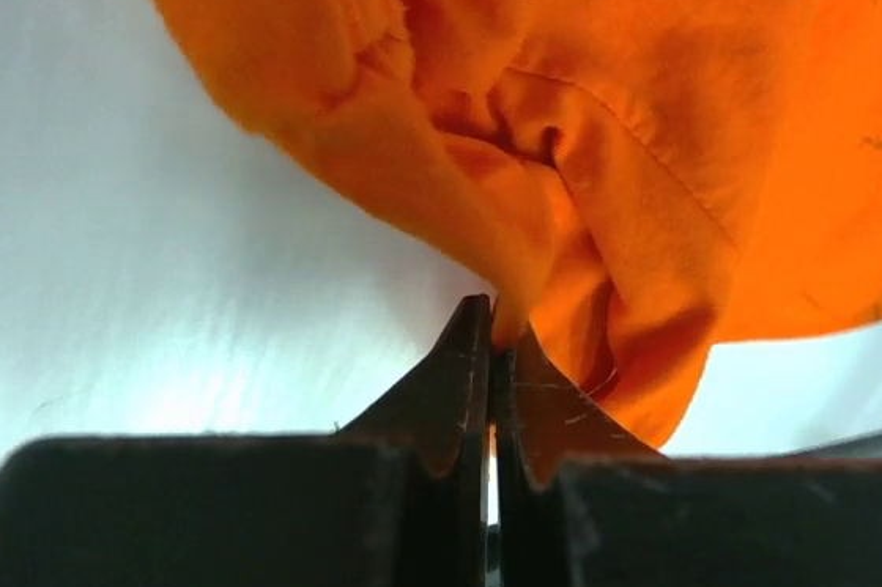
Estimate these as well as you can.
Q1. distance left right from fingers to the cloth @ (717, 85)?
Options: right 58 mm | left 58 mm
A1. right 58 mm

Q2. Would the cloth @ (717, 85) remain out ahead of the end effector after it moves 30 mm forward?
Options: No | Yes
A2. Yes

